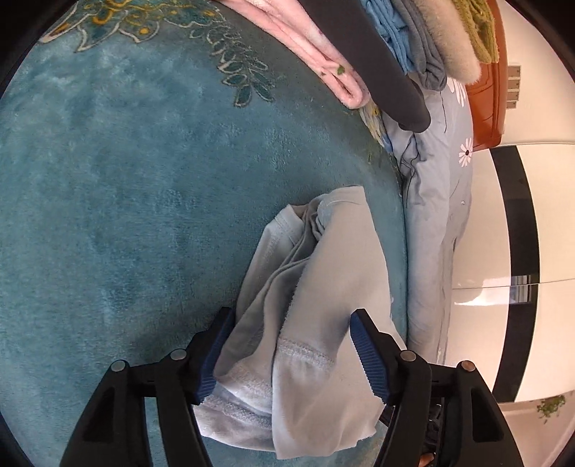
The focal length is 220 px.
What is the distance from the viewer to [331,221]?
13.3cm

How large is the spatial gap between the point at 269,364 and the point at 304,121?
0.651ft

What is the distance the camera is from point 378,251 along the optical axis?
15.5 cm

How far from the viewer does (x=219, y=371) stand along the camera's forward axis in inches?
3.59

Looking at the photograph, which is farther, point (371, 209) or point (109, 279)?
point (371, 209)

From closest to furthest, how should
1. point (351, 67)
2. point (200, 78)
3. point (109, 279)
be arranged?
1. point (109, 279)
2. point (200, 78)
3. point (351, 67)

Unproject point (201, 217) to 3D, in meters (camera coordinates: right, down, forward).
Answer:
(-0.046, -0.018, 0.105)

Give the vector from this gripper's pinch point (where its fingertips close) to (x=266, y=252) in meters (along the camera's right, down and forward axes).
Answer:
(-0.015, -0.035, 0.003)

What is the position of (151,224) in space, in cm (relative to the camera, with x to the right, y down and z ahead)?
(-6.3, -1.3, 8.5)

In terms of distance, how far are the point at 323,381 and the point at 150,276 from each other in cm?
10.1

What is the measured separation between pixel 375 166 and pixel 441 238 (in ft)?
0.768

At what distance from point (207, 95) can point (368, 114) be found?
14.01 inches

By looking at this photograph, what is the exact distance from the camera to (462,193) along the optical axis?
0.752 m

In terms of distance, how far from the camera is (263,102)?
0.469ft

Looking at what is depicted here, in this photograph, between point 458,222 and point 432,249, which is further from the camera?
point 458,222

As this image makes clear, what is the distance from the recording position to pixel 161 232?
0.089 meters

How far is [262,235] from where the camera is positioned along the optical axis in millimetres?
135

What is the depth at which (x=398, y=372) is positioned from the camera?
0.068m

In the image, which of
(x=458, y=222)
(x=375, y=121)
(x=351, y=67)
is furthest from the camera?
(x=458, y=222)

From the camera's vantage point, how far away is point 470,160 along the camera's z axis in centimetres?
63.1

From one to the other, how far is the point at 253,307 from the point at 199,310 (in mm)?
28

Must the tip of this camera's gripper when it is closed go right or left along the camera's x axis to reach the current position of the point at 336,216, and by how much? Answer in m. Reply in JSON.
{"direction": "right", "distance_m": 0.029}

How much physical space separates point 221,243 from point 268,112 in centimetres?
11.1

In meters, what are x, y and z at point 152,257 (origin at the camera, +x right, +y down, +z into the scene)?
(-0.062, 0.002, 0.085)

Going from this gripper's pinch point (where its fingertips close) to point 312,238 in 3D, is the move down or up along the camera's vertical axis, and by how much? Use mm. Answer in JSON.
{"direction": "up", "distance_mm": 44}

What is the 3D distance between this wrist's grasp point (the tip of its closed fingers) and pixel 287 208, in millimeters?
66

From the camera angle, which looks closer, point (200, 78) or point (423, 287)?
point (200, 78)
